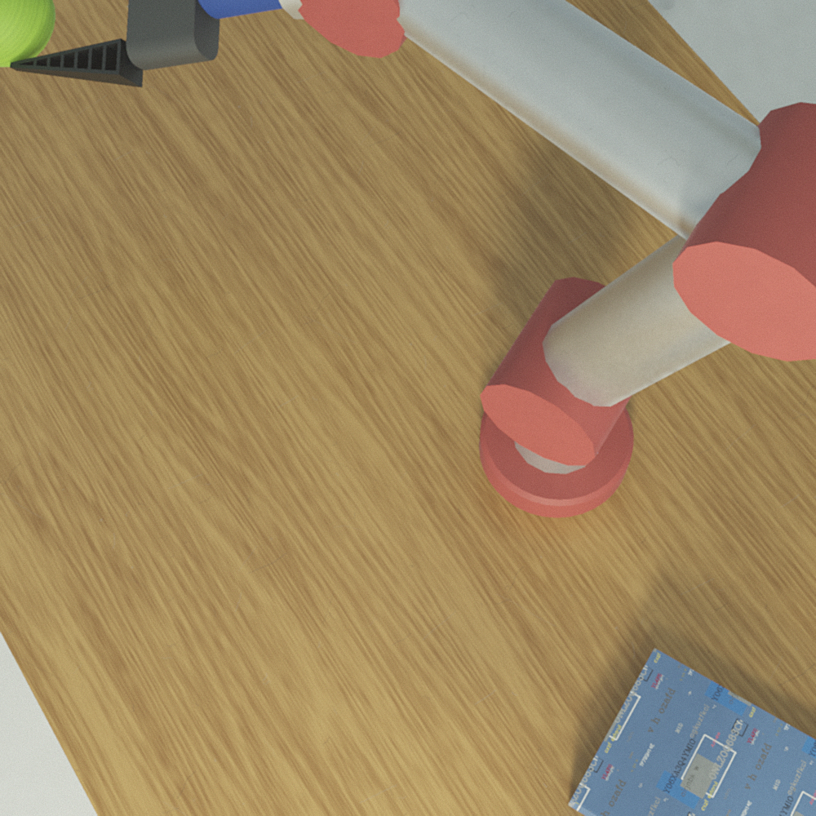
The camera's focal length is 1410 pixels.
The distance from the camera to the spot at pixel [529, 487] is 45.8 inches.
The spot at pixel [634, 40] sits 55.3 inches from the camera.
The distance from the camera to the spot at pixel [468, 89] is 54.4 inches.
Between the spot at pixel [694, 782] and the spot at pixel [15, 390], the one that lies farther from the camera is the spot at pixel [15, 390].
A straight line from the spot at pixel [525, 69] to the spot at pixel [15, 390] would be 23.7 inches long.
